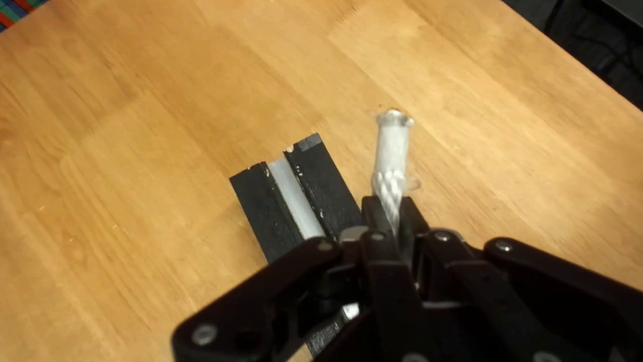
A string stretched from the black bar located at (329,188) to the surface at (349,165) would measure 7.0 cm.
The estimated depth of the surface at (505,288) from the camera is 9.3 cm.
Compared with the black bar located at (329,188), the surface at (226,29) is farther from the lens by 10.2 cm.
The camera's distance to the surface at (581,33) is greater than its distance to the surface at (349,165) by 61.1 cm.
For the surface at (84,170) versus the groove located at (297,201), the deeper object is the surface at (84,170).
A string stretched from the groove located at (297,201) to the surface at (505,288) would measure 16.1 cm.
The distance separating the surface at (84,170) and the surface at (581,33) is roughly 109.8 cm.
Looking through the camera, the surface at (468,268) is about 10.2 cm away.
